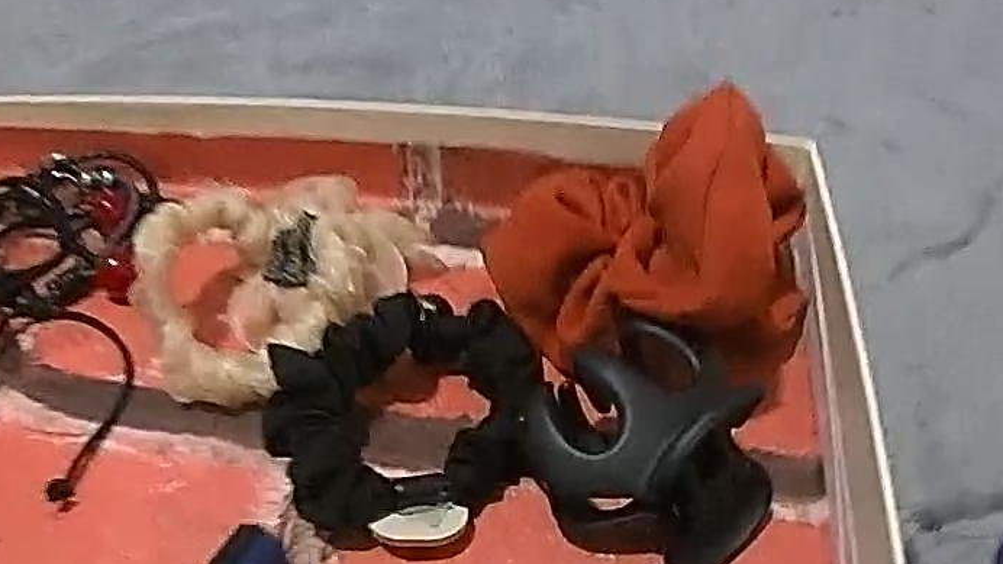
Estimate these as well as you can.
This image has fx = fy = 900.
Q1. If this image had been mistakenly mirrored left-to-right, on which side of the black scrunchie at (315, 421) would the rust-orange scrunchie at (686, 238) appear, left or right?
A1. left

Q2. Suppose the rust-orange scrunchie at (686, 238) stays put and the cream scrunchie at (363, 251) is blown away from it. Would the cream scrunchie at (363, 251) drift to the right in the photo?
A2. no

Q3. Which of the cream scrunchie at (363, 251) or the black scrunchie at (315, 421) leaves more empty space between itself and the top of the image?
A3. the black scrunchie

